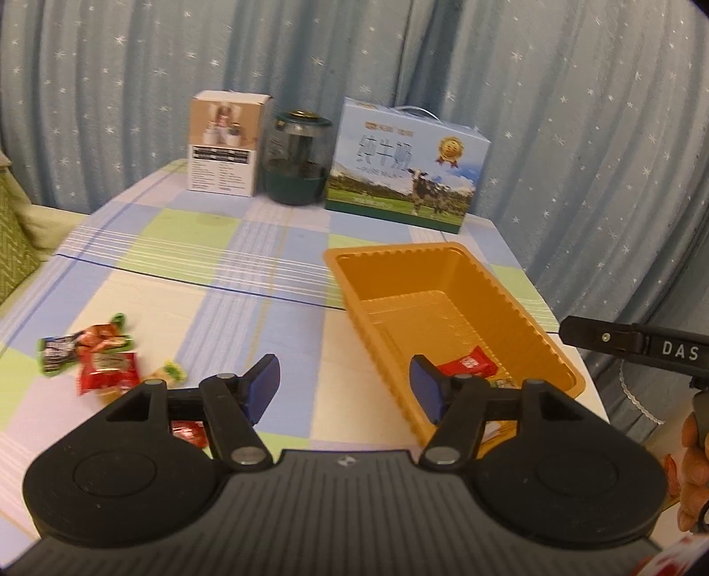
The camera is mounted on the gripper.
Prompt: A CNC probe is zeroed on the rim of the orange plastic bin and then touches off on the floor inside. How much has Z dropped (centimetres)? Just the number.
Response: 6.5

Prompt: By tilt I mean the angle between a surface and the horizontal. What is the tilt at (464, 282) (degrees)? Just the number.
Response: 76

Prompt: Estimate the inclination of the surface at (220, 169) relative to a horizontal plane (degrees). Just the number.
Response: 87

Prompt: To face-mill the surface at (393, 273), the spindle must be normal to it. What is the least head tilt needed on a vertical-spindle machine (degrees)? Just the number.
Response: 76

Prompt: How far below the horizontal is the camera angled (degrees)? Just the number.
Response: 38

